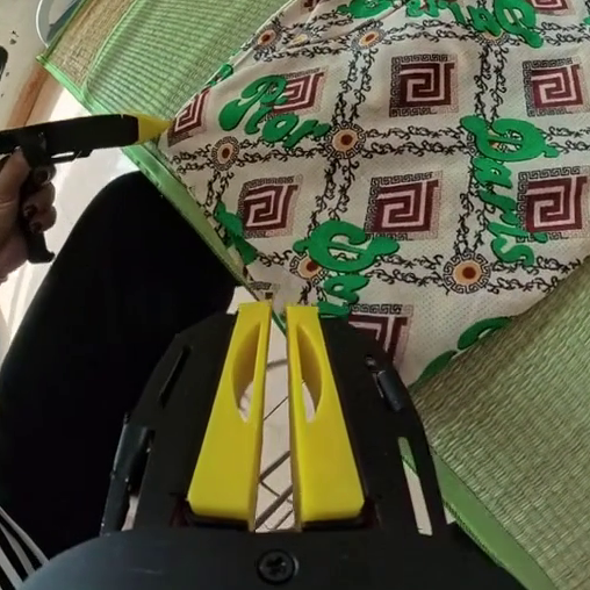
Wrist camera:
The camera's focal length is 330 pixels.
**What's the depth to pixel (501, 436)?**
Estimated at 6.2in.

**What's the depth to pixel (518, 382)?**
Estimated at 6.2in.

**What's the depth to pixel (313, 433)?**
Estimated at 2.9in.

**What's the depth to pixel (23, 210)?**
Estimated at 8.4in.

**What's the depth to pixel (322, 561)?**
Estimated at 1.7in.

